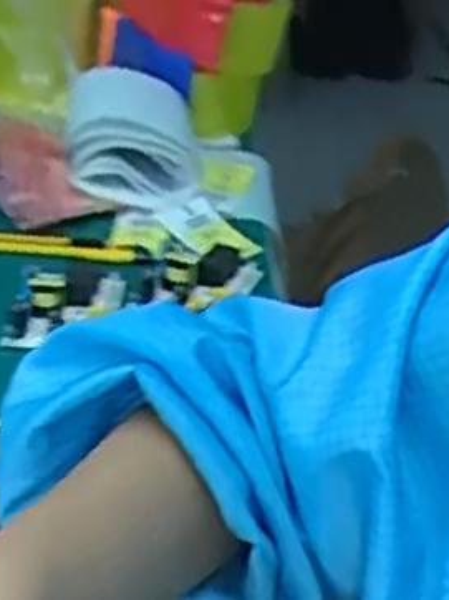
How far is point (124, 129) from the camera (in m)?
0.763
